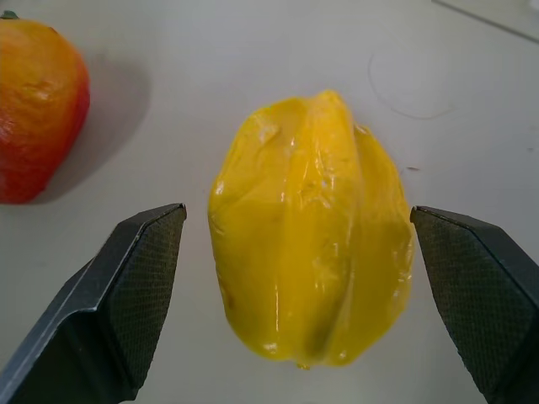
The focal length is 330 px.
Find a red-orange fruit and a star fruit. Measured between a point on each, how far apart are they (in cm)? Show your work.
Red-orange fruit: pixel (33, 109), depth ≈ 12.1 cm
Star fruit: pixel (311, 227), depth ≈ 8.2 cm
Gap across the image ≈ 10.5 cm
Depth gap = 12.1 − 8.2 = 3.9 cm
Straight-line distance = √(gap across the image² + depth gap²) = √(10.5² + 3.9²) = 11.2 cm
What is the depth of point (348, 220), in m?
0.081
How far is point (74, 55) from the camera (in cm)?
13.9
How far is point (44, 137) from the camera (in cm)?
12.6
